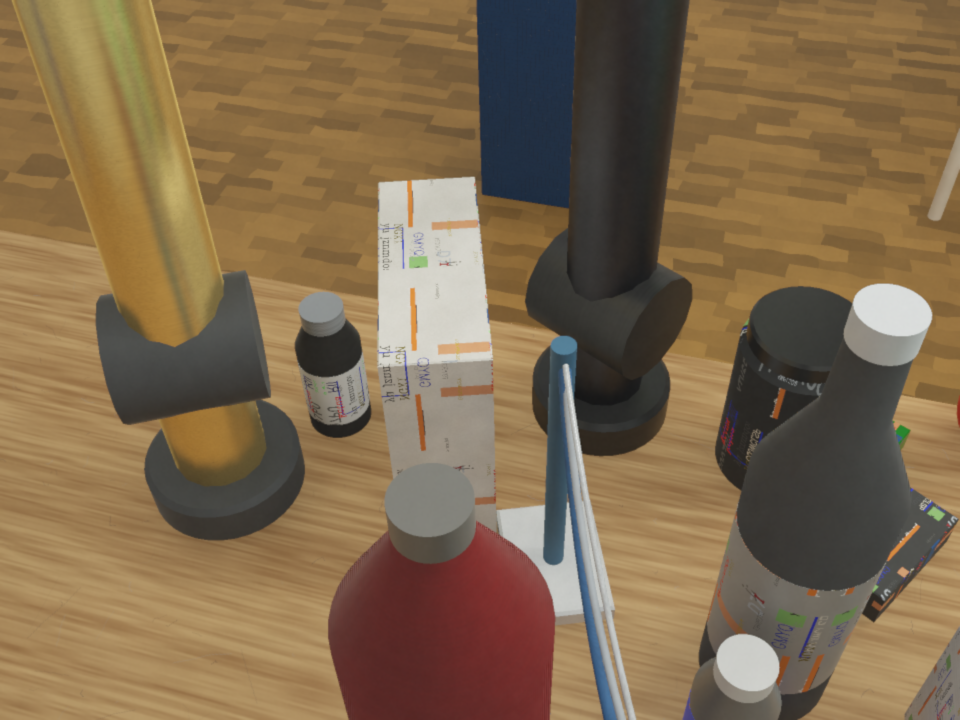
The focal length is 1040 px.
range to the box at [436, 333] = 22 in
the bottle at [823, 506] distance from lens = 18 in
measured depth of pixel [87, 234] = 90 in
